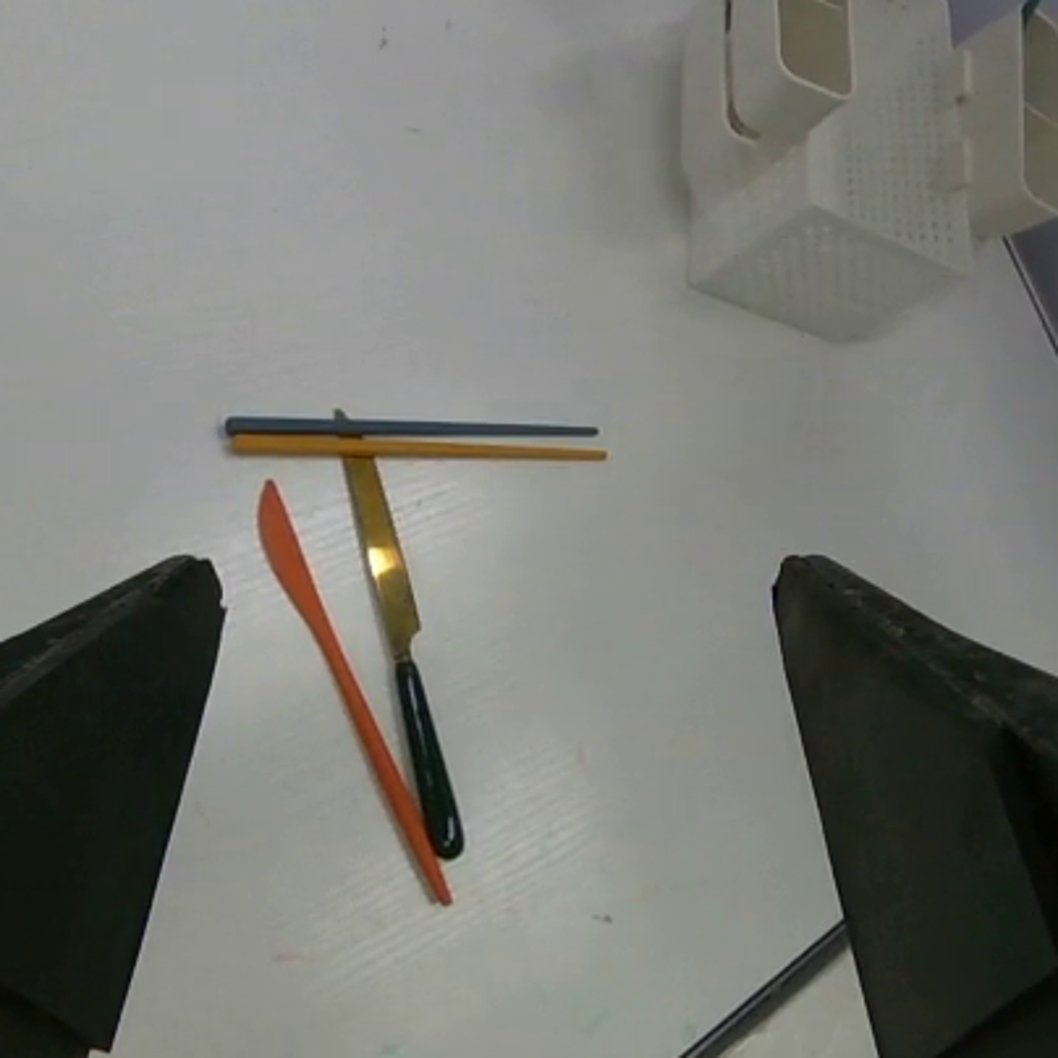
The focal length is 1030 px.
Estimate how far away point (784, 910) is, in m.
0.498
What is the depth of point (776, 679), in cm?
53.8
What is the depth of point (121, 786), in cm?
11.5
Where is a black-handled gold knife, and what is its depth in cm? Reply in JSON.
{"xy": [386, 566], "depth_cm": 44.6}
